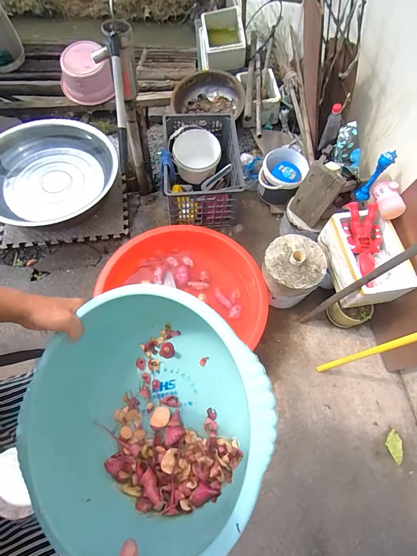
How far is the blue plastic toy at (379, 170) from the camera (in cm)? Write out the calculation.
Opposite edges: (394, 150), (357, 201)
Real size ≈ 23.4 cm
Size in the image = √((394 − 357)² + (201 − 150)²) = 63 px
Focal length ≈ 290 px
Depth = focal length × real size ÷ size in the image = 290 × 23.4 ÷ 63 = 107.7 cm
